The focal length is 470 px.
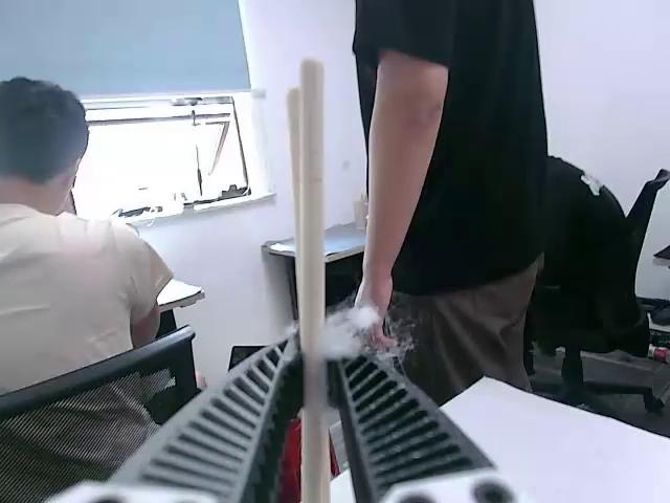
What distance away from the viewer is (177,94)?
2.131 m

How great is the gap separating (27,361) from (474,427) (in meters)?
0.657

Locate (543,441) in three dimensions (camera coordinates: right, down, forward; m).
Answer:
(0.273, 0.249, 0.623)

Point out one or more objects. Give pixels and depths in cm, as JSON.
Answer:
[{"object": "person", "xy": [450, 189], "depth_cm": 78.7}]

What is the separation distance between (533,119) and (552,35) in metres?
1.941

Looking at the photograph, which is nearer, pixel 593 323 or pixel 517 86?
pixel 517 86

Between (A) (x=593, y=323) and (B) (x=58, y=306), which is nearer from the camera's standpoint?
(B) (x=58, y=306)

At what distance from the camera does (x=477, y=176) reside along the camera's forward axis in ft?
2.555

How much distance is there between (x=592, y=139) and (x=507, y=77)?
1916 mm

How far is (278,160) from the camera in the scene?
2471mm

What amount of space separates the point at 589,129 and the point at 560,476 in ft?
7.256

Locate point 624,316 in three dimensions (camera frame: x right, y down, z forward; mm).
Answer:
(929, 210, 1529)

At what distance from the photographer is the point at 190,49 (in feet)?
7.057

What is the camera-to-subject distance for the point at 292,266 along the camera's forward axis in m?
2.544

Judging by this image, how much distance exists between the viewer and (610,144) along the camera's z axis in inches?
90.14

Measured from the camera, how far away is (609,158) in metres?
2.308

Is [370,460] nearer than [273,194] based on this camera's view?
Yes

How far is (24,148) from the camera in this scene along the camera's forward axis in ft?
2.473
